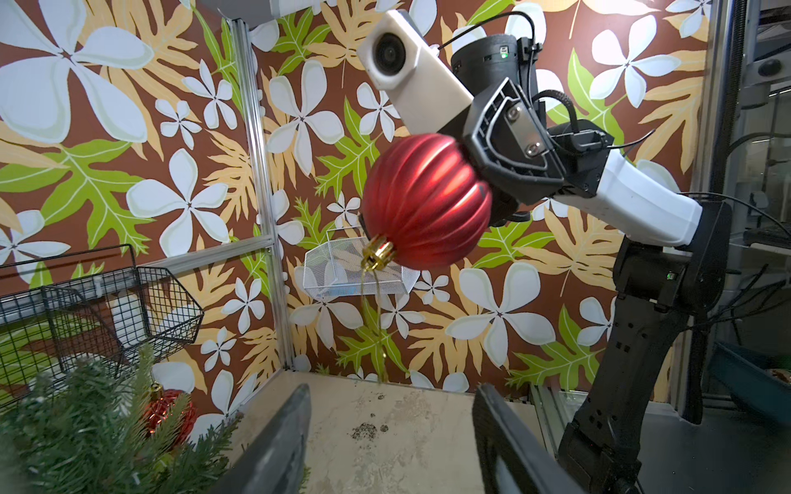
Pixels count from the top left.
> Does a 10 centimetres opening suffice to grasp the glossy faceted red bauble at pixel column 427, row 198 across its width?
yes
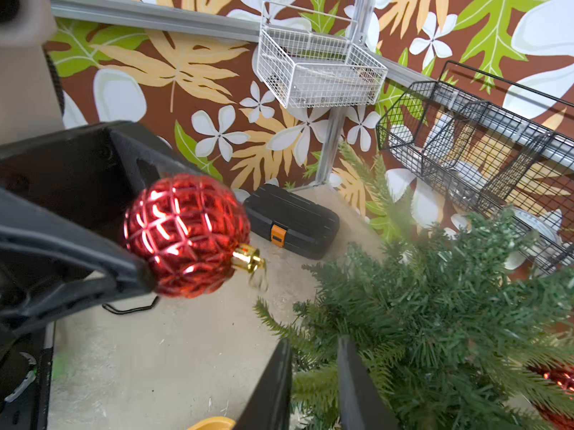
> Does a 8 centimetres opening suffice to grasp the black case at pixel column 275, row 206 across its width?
no
